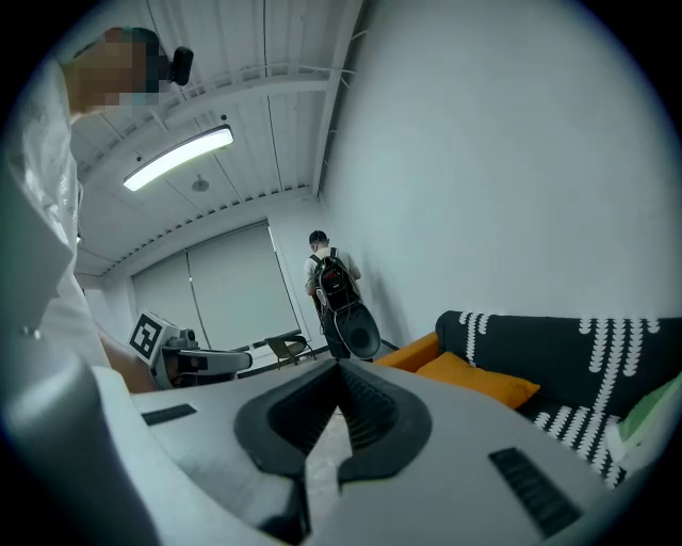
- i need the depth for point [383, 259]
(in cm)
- 146.9 centimetres
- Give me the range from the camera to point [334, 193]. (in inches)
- 81.7 inches
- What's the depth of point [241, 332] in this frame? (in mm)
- 2425 millimetres
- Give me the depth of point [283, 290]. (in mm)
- 2619 millimetres
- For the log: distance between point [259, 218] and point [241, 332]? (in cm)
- 198.6 centimetres
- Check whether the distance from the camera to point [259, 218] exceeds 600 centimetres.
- no
